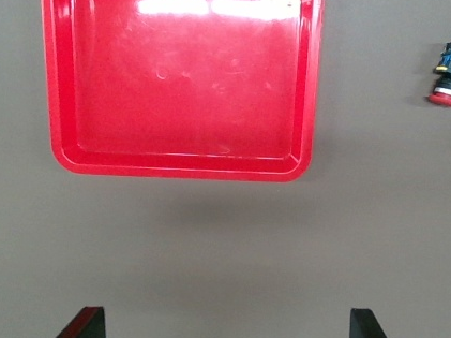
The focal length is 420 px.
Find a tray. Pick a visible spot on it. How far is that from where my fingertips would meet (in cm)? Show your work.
Where the fingertips would meet: pixel (229, 317), depth: about 16.4 cm
Tray: pixel (183, 61), depth: about 53.0 cm
Ahead = object depth - fingertip depth = 53.0 - 16.4 = 36.6 cm
Right of the fingertips: about -8.1 cm
Down from the fingertips: about -18.8 cm
Straight-line distance = sqrt(ahead^2 + right^2 + down^2) = sqrt(36.6^2 + (-8.1)^2 + (-18.8)^2) = 41.9 cm
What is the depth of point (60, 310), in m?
0.610
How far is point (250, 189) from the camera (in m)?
0.574
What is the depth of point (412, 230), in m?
0.597
